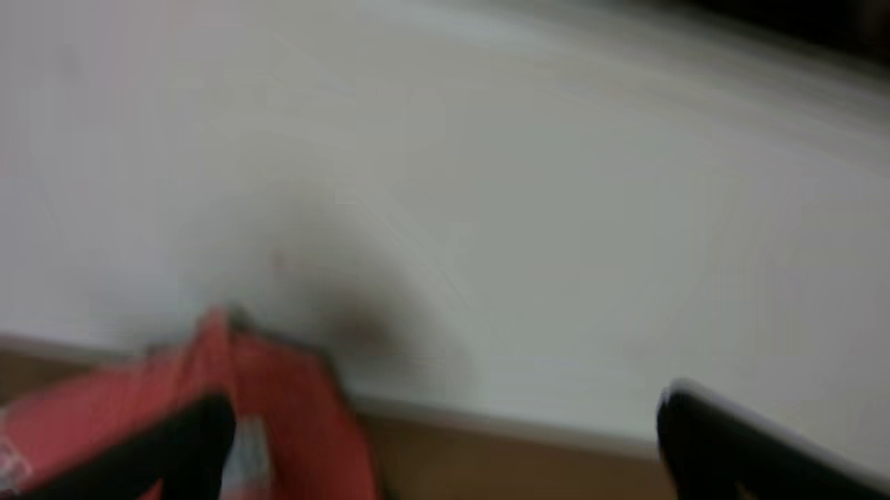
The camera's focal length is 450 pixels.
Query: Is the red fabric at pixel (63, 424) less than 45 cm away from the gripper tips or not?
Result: yes
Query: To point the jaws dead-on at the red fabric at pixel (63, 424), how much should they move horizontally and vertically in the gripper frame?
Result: 18.1 cm to the left and 9.4 cm down
